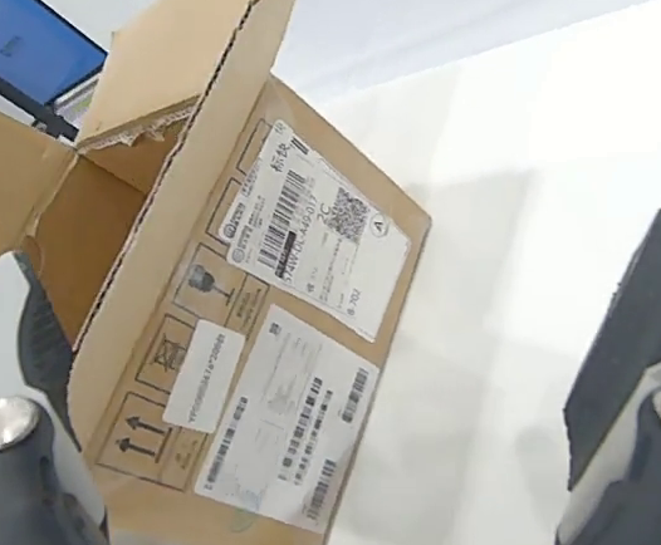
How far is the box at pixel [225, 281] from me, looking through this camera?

approx. 30.1 centimeters

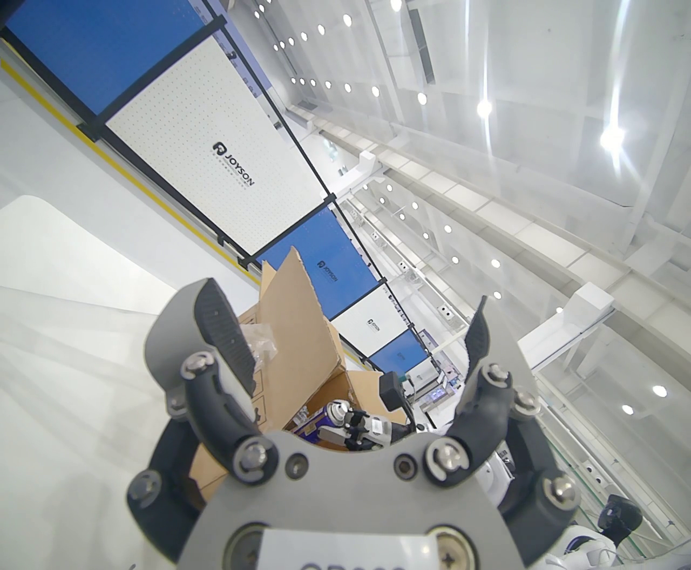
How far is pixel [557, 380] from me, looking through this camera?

approx. 695.9 centimeters

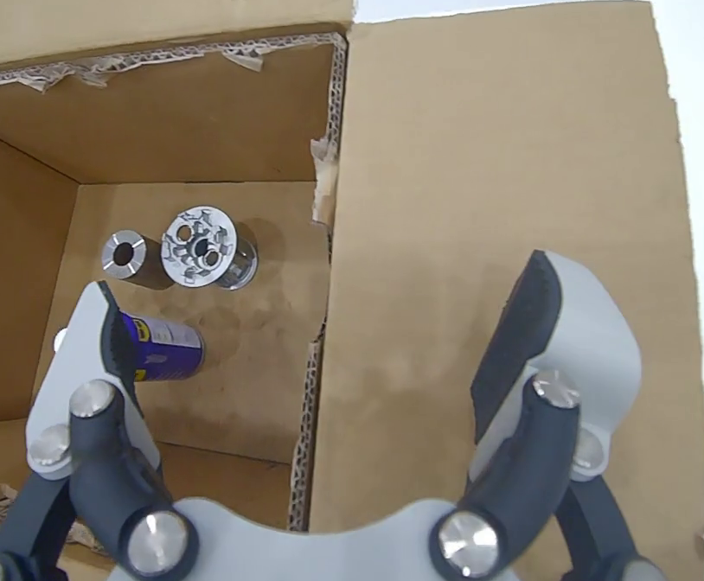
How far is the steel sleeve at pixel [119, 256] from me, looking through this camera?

approx. 30.4 centimeters

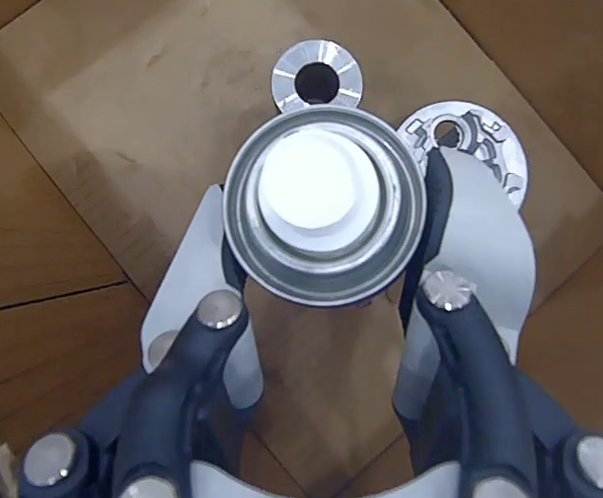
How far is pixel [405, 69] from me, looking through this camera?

approx. 23.8 centimeters

